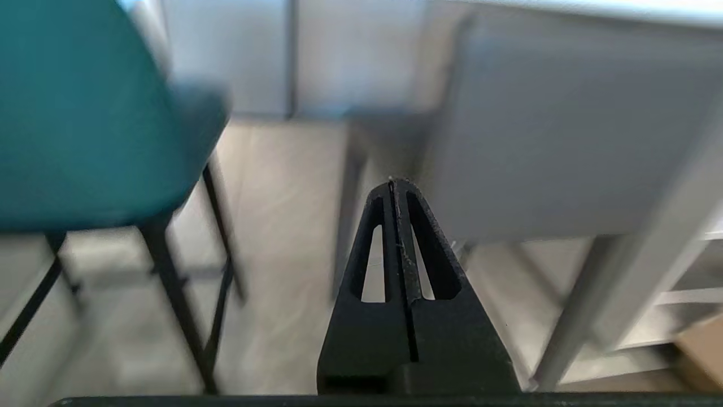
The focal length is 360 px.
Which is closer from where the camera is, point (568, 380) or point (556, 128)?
point (556, 128)

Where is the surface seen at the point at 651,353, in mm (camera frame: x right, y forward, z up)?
(852, 1068, -439)

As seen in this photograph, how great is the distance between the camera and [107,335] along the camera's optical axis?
922 mm

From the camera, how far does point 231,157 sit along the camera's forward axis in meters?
1.779

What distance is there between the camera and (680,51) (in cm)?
40.0

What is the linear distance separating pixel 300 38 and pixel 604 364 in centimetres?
208.7

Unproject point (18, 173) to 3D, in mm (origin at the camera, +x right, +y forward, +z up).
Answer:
(-341, 358, 31)

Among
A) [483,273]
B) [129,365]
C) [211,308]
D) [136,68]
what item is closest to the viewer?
[136,68]

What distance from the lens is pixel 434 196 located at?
1.444ft

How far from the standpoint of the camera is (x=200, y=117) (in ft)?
1.812

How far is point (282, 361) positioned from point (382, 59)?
1.921 meters

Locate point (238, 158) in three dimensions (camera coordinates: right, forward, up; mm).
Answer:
(-615, 1785, 225)

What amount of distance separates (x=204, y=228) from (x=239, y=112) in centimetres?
109.6

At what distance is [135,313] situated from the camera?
3.234 ft

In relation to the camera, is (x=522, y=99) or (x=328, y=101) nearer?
(x=522, y=99)

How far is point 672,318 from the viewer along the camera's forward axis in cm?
101.6

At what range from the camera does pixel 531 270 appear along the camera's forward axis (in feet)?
4.330

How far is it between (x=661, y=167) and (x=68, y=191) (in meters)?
0.732

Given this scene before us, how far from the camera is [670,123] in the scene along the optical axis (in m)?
0.453

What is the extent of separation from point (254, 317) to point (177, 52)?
1646 millimetres

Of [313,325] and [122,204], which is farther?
[313,325]

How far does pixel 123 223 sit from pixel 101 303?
0.746 m

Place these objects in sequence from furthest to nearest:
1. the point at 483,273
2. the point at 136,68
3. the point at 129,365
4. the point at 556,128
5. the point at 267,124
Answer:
the point at 267,124 > the point at 483,273 > the point at 129,365 > the point at 556,128 > the point at 136,68
